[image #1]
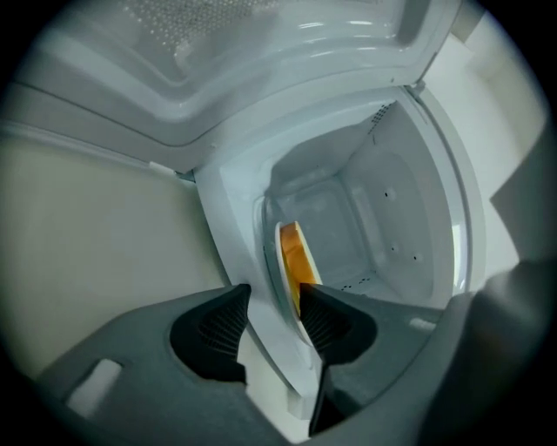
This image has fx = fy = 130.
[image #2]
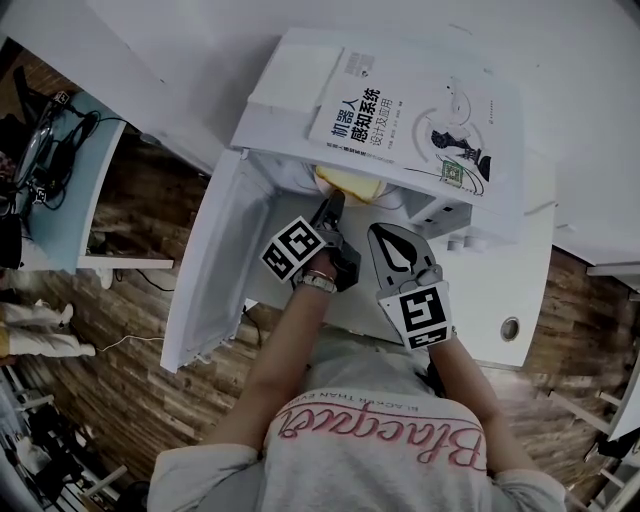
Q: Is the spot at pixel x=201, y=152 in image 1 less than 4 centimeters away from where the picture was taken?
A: No.
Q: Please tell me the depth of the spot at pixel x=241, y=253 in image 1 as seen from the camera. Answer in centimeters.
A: 10.6 centimeters.
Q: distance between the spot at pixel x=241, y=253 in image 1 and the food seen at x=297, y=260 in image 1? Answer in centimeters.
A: 5.5 centimeters.
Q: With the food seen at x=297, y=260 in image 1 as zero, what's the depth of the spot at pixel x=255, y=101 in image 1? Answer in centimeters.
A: -6.3 centimeters.
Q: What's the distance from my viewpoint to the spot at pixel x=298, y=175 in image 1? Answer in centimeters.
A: 28.3 centimeters.
